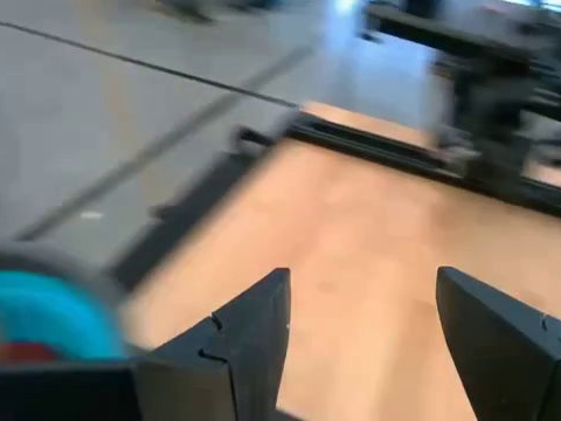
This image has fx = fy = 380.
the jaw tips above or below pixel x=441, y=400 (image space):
above
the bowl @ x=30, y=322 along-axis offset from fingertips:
8.2 cm
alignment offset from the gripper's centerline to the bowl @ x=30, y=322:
left 17.9 cm, then down 7.5 cm
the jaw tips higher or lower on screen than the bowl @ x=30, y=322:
higher
